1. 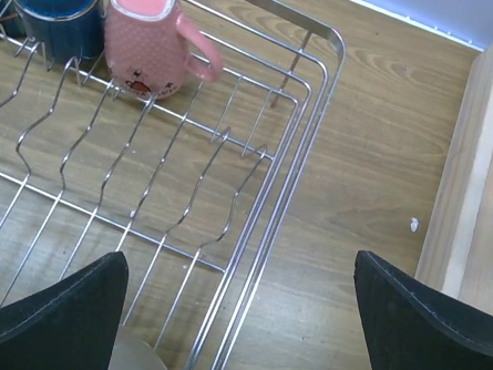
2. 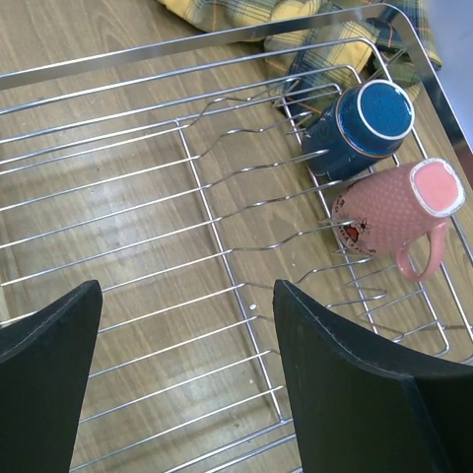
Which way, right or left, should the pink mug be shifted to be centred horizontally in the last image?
Left.
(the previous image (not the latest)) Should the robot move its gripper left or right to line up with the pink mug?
Left.
